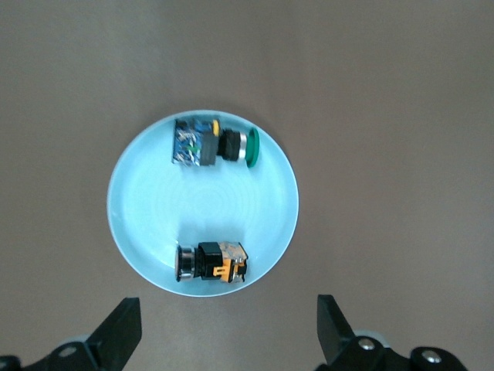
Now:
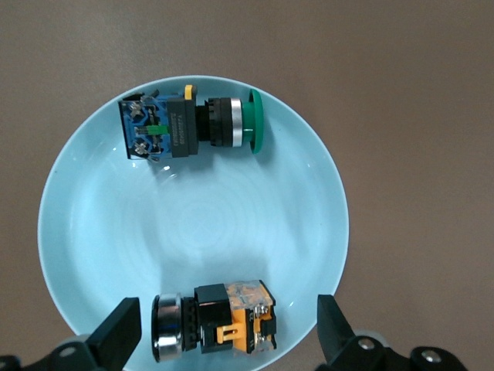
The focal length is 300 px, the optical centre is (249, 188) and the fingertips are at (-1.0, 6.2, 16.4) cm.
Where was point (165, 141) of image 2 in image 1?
[197, 155]
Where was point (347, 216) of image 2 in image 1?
[297, 211]
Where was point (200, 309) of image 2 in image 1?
[205, 256]
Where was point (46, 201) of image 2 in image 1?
[114, 180]
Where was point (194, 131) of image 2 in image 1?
[215, 151]
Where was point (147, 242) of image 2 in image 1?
[172, 211]
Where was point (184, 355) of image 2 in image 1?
[193, 279]
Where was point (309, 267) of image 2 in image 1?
[270, 237]
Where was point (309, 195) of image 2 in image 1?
[277, 196]
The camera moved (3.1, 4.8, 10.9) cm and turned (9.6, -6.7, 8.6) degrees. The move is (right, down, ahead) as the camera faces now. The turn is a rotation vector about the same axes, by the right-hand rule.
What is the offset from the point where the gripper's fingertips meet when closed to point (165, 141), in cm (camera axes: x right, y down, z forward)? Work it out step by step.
Same point in image 1: (197, 155)
Lens distortion: small
With the camera's turn undone = (197, 155) rotated by (-9.6, 6.7, -8.6) degrees = (232, 211)
Disparity in y = 211 - 141 = 70 px
Pixels from centre = 211 - 188 = 23 px
Depth = (focal length * move down - pixels from centre * move ahead) / disparity = (300 * 4.8 - 23 * 10.9) / 70 = (1440 - 250.7) / 70 = 1189.3 / 70 = 17.0 cm
Right of the camera = (x - centre x) * depth / focal length = (165 - 249) * 17.0 / 300 = -4.8 cm
Down from the camera = (y - centre y) * depth / focal length = (141 - 188) * 17.0 / 300 = -2.7 cm
From the fingertips = (right, down, depth) - fingertips = (-4.8, -2.7, 17.0) - (-1.0, 6.2, 16.4) = (-3.8, -8.9, 0.6) cm
Would closing now pinch that exact spot? no
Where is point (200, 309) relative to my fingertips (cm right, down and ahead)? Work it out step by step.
Same point in image 1: (205, 256)
Lens distortion: small
With the camera's turn undone = (205, 256) rotated by (-9.6, 6.7, -8.6) degrees = (254, 314)
Disparity in x = 254 - 200 = 54 px
Pixels from centre = 254 - 249 = 5 px
Depth = (focal length * move right - pixels from centre * move ahead) / disparity = (300 * 3.1 - 5 * 10.9) / 54 = (930 - 54.5) / 54 = 875.5 / 54 = 16.2 cm
Right of the camera = (x - centre x) * depth / focal length = (200 - 249) * 16.2 / 300 = -2.6 cm
Down from the camera = (y - centre y) * depth / focal length = (309 - 188) * 16.2 / 300 = 6.5 cm
From the fingertips = (right, down, depth) - fingertips = (-2.6, 6.5, 16.2) - (-1.0, 6.2, 16.4) = (-1.6, 0.3, -0.2) cm
Would closing now pinch that exact spot? yes
